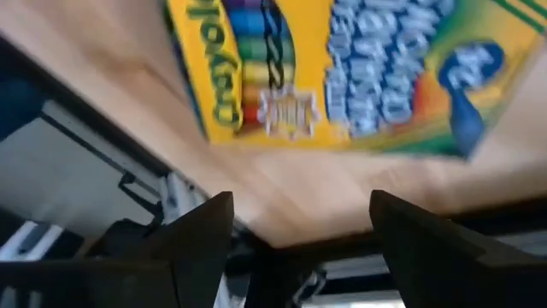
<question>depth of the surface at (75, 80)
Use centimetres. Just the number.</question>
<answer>13.8</answer>
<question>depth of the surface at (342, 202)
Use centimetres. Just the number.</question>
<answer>17.2</answer>
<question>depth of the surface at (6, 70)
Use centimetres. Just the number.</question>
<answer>14.0</answer>
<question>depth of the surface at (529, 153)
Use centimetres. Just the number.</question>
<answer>12.4</answer>
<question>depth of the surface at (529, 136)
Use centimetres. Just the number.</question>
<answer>11.8</answer>
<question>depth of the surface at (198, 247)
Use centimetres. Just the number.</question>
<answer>7.1</answer>
